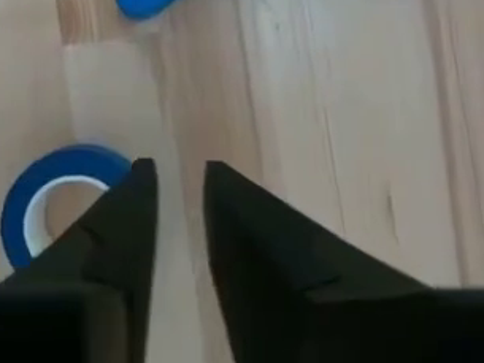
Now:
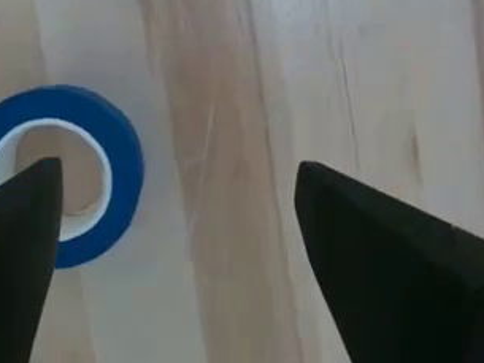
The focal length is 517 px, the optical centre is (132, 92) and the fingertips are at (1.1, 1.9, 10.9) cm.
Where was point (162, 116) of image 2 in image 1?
[174, 173]
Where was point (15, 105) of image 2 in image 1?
[48, 163]
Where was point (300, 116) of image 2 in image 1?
[291, 174]
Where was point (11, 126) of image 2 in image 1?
[46, 181]
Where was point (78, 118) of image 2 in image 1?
[102, 175]
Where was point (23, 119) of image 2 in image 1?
[55, 175]
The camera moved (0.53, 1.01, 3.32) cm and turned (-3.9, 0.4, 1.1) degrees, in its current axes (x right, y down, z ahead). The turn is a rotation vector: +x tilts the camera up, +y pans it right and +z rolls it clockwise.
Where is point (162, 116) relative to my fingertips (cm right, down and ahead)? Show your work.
Same point in image 1: (174, 173)
Lens distortion: small
Without the rotation = (174, 173) rotated by (3.9, -0.4, -1.1) degrees = (171, 136)
Parallax in y = 136 - 116 = 20 px
Pixels from centre = 136 - 92 = 44 px
Depth = (focal length * move down - pixels from centre * move ahead) / parallax = (517 * 1.01 - 44 * 3.32) / 20 = (522.17 - 146.08) / 20 = 376.09 / 20 = 18.8 cm
Right of the camera = (x - centre x) * depth / focal length = (162 - 132) * 18.8 / 517 = 1.1 cm
Down from the camera = (y - centre y) * depth / focal length = (116 - 92) * 18.8 / 517 = 0.9 cm
Offset = (right, down, depth) - fingertips = (1.1, 0.9, 18.8) - (1.1, 1.9, 10.9) = (0.0, -1.0, 7.9) cm
Between the fingers? no
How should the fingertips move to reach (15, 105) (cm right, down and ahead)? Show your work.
Same point in image 1: (48, 163)
Lens distortion: small
Without the rotation = (48, 163) rotated by (3.9, -0.4, -1.1) degrees = (46, 129)
Parallax in x = 46 - 15 = 31 px
Pixels from centre = 46 - 132 = -86 px
Depth = (focal length * move right - pixels from centre * move ahead) / parallax = (517 * 0.53 - (-86) * 3.32) / 31 = (274.01 - (-285.52)) / 31 = 559.53 / 31 = 18.0 cm
Right of the camera = (x - centre x) * depth / focal length = (15 - 132) * 18.0 / 517 = -4.1 cm
Down from the camera = (y - centre y) * depth / focal length = (105 - 92) * 18.0 / 517 = 0.5 cm
Offset = (right, down, depth) - fingertips = (-4.1, 0.5, 18.0) - (1.1, 1.9, 10.9) = (-5.2, -1.4, 7.1) cm
Between the fingers? no
